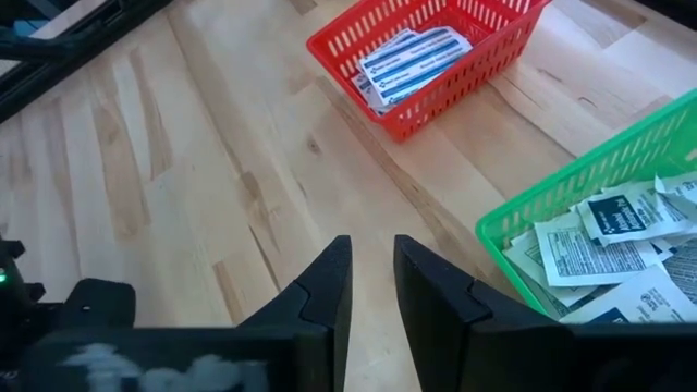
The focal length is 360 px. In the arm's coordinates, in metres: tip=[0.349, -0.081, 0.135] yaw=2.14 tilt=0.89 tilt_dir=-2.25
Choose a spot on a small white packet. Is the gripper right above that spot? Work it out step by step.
Small white packet: at (647, 299)
Going straight down, the gripper lands at: (441, 318)
Error right in the picture ≈ 0.098 m
Error up in the picture ≈ -0.002 m
Picture right, in the arm's axes = (cos(yaw), sin(yaw)) = (cos(2.14), sin(2.14)) = (-0.539, 0.842)
Picture up, in the arm's axes = (-sin(yaw), cos(yaw)) = (-0.842, -0.539)
Move = error right × picture right + error up × picture up = 0.098 × (-0.539, 0.842) + (-0.002) × (-0.842, -0.539) = (-0.051, 0.084) m
New position = tip + move = (0.349, -0.081) + (-0.051, 0.084) = (0.298, 0.003) m
Distance to move = √((-0.051)² + 0.084²) = 0.098 m
Lined up (within 0.02 m)? 0.098 ≥ 0.02, so no
